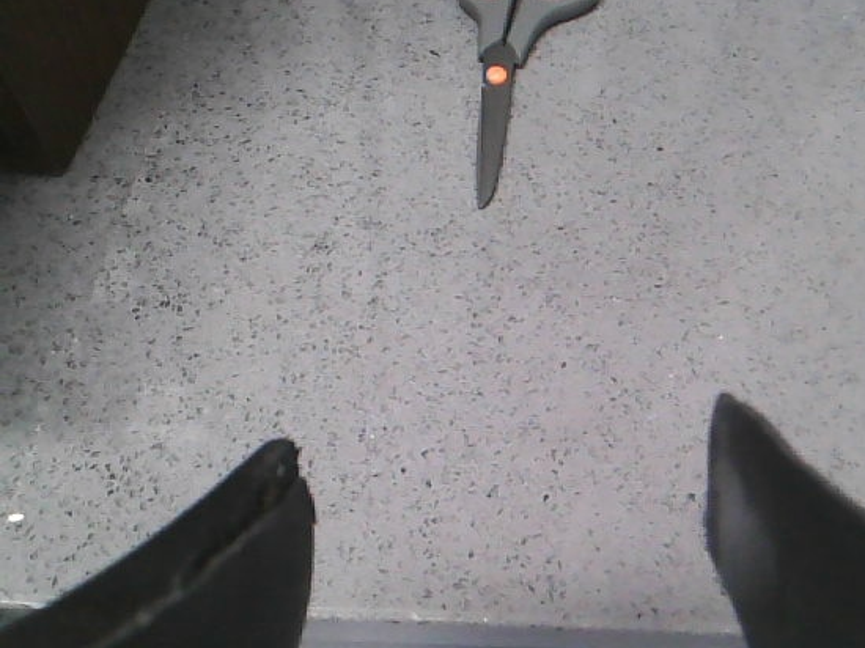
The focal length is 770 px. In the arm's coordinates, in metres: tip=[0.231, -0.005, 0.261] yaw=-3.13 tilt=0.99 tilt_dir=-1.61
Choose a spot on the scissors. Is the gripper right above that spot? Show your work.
Scissors: at (508, 44)
Going straight down, the gripper lands: below the image
Error right in the image ≈ 0.012 m
Error up in the image ≈ 0.288 m
Image right, in the arm's axes = (cos(yaw), sin(yaw)) = (cos(-3.13), sin(-3.13)) = (-1.000, -0.012)
Image up, in the arm's axes = (-sin(yaw), cos(yaw)) = (0.012, -1.000)
Move = error right × image right + error up × image up = 0.012 × (-1.000, -0.012) + 0.288 × (0.012, -1.000) = (-0.009, -0.288) m
Target = tip + move = (0.231, -0.005) + (-0.009, -0.288) = (0.222, -0.293) m
Length of the move = √((-0.009)² + (-0.288)²) = 0.288 m
Lined up (within 0.02 m)? 0.288 ≥ 0.02, so no
